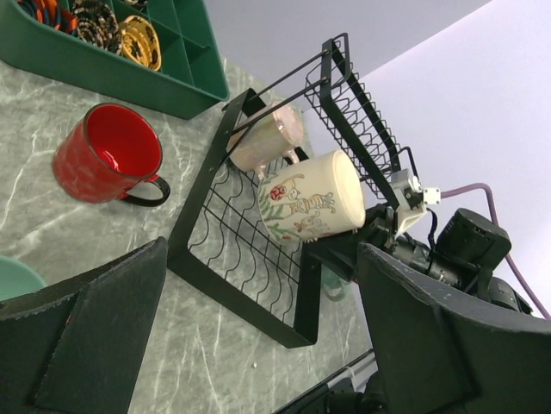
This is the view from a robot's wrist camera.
the beige-pink cup @ (x=274, y=137) lateral offset relative to the gripper - Right by 0.001 m.
the light teal cup @ (x=20, y=280) lateral offset relative to the gripper - Left by 0.199 m.
end effector to the beige-pink cup @ (x=274, y=137) axial - 0.359 m.
approach-axis distance from fingertips to the light teal cup @ (x=20, y=280) - 0.042 m.
